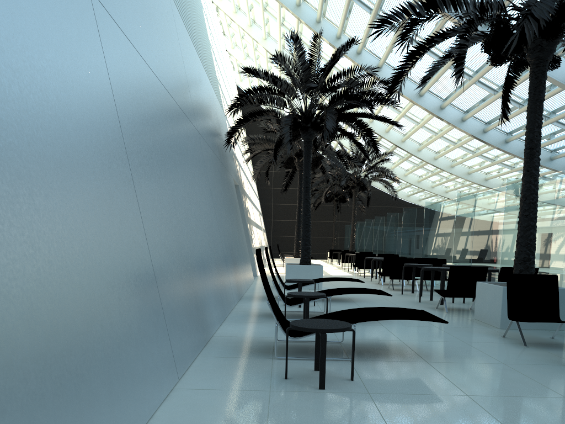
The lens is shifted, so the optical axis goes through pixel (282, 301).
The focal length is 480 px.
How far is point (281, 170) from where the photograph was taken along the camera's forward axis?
37.2m

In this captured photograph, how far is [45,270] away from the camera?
2265 millimetres

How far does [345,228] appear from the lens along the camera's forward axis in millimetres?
35233

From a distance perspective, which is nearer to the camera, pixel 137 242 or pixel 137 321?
pixel 137 321

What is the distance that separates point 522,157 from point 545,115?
10.5 ft

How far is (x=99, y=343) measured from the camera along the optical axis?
270 cm

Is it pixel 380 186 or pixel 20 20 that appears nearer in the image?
pixel 20 20

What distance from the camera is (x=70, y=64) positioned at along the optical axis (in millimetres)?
3113

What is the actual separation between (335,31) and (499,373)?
1741cm

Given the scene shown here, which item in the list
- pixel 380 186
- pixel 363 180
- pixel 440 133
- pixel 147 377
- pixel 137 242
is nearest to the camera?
pixel 147 377

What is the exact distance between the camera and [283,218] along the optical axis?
3763 centimetres

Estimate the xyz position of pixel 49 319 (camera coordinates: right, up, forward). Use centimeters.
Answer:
(-107, -8, 221)

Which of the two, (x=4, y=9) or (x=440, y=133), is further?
(x=440, y=133)

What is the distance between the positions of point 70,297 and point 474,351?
4707 mm

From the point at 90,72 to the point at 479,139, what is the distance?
18.5 metres

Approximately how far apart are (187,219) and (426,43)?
5307 mm

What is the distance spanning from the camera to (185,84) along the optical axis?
8.30 meters

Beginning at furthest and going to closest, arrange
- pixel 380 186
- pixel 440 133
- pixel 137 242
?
pixel 380 186 → pixel 440 133 → pixel 137 242

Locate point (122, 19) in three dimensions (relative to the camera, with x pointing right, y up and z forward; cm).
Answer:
(-158, 278, 475)

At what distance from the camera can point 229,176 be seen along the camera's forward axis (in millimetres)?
13872

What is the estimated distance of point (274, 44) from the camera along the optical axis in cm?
2407

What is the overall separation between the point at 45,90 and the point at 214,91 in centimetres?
1277

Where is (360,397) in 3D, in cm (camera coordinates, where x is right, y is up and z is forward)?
(63, -77, 387)
